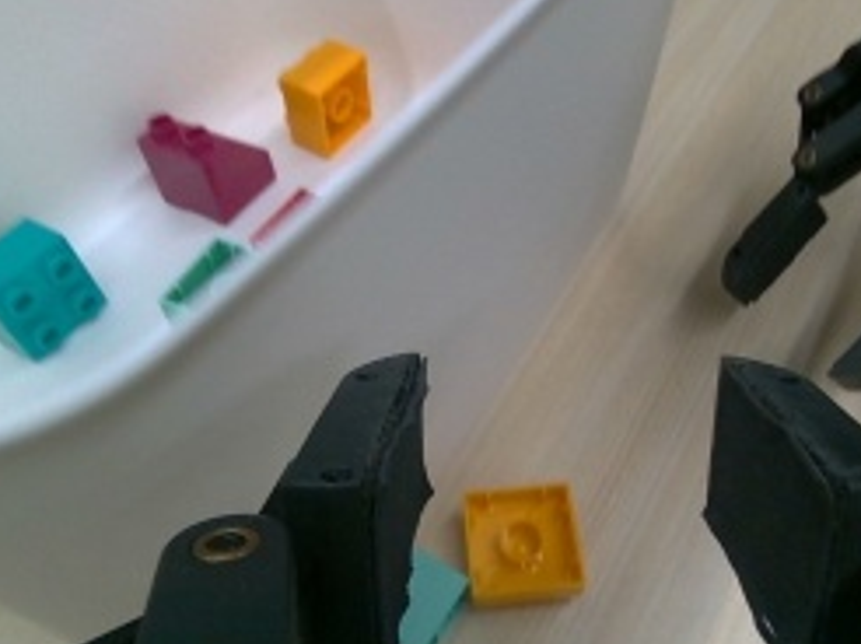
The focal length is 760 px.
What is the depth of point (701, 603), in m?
0.220
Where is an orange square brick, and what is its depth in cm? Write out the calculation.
Location: (526, 554)
Edges: (466, 550), (577, 539)
Apparent size = √((577 − 466)² + (550 − 539)²) = 112 px
Real size ≈ 3.2 cm
Distance from the camera = focal length × real size / apparent size = 760 × 3.2 / 112 = 21.7 cm
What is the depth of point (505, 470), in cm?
24.1
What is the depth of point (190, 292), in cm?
24.2
